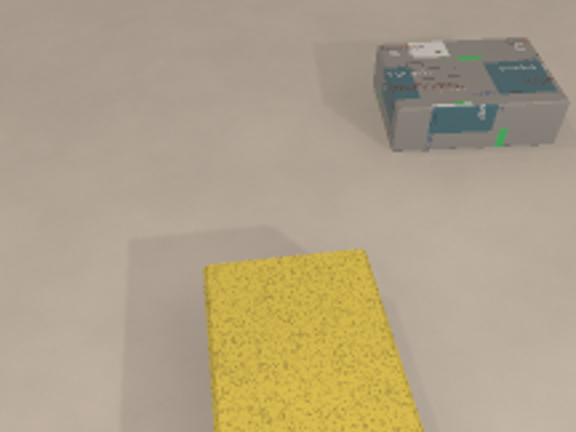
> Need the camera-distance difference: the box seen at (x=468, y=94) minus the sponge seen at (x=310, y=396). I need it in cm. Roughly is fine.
Roughly 15 centimetres
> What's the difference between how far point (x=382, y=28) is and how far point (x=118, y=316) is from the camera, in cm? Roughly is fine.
Roughly 21 centimetres
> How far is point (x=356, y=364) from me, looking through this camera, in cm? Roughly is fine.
Roughly 20 centimetres
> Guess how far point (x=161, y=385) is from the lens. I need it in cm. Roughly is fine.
Roughly 22 centimetres
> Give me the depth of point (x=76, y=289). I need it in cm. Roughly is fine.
Roughly 26 centimetres
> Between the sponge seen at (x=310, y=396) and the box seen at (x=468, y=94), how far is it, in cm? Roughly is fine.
Roughly 21 centimetres
